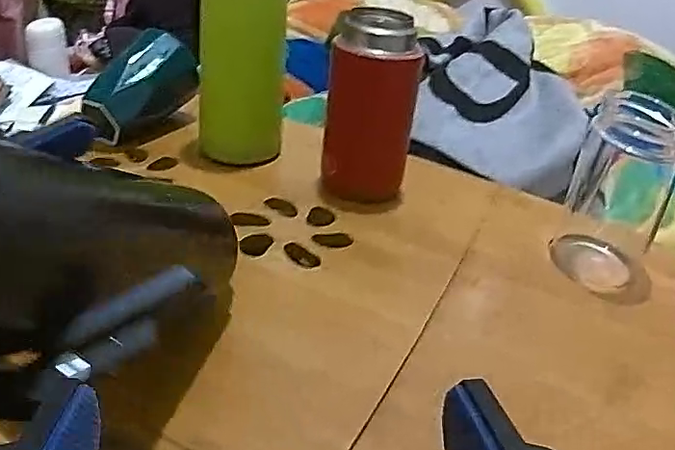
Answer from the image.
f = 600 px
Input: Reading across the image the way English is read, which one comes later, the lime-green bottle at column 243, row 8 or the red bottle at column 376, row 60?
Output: the red bottle
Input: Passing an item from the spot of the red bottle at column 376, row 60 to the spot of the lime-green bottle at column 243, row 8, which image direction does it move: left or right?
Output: left
